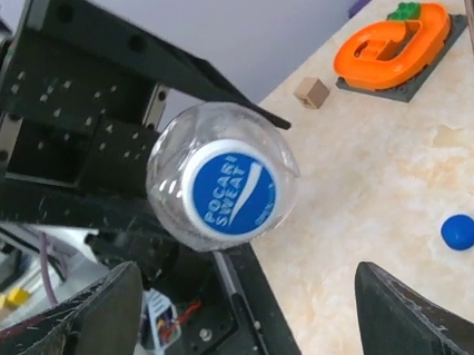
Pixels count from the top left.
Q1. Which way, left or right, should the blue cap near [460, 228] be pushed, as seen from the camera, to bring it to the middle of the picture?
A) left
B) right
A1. A

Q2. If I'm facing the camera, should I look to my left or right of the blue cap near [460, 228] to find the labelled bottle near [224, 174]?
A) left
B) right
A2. B

